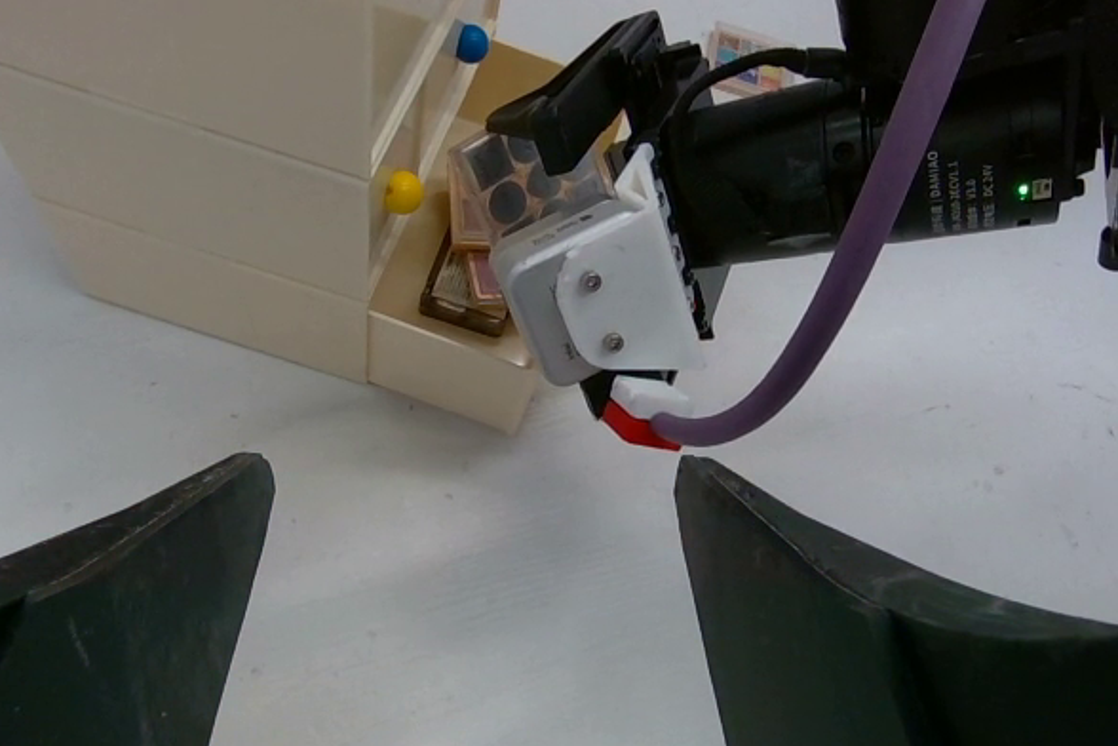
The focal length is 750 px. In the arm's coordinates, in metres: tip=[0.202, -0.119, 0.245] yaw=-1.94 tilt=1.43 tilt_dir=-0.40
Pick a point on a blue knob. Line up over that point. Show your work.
Blue knob: pixel (476, 42)
Spot straight below the gripper: (396, 680)
Gap right in the image ≈ 0.012 m
Gap up in the image ≈ 0.289 m
Image right, in the arm's axes = (cos(yaw), sin(yaw)) = (cos(-1.94), sin(-1.94)) = (-0.361, -0.933)
Image up, in the arm's axes = (-sin(yaw), cos(yaw)) = (0.933, -0.361)
Move = gap right · image right + gap up · image up = 0.012 · (-0.361, -0.933) + 0.289 · (0.933, -0.361) = (0.265, -0.116) m
New position = tip + move = (0.202, -0.119) + (0.265, -0.116) = (0.467, -0.235) m
Length of the move = √(0.265² + (-0.116)²) = 0.289 m
Lined up before the move (within 0.02 m)? 0.289 ≥ 0.02, so no
